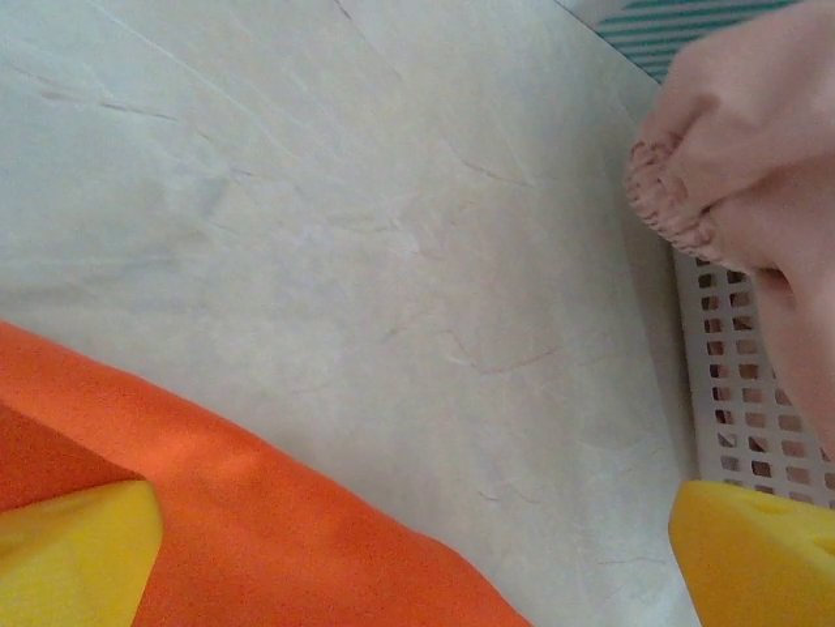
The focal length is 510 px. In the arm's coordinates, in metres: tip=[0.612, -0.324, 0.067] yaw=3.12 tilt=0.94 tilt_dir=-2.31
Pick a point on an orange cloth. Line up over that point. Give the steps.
Orange cloth: at (268, 545)
Where the gripper would land: (324, 492)
Offset right in the picture: about -0.012 m
Offset up in the picture: about -0.010 m
Picture right, in the arm's axes = (cos(yaw), sin(yaw)) = (cos(3.12), sin(3.12)) = (-1.000, 0.022)
Picture up, in the arm's axes = (-sin(yaw), cos(yaw)) = (-0.022, -1.000)
Move = offset right * picture right + offset up * picture up = -0.012 * (-1.000, 0.022) + (-0.010) * (-0.022, -1.000) = (0.012, 0.010) m
Goal = tip + move = (0.612, -0.324) + (0.012, 0.010) = (0.624, -0.314) m
Distance to move = sqrt(0.012^2 + 0.010^2) = 0.016 m
Lined up before moving (within 0.02 m)? 0.016 < 0.02, so yes
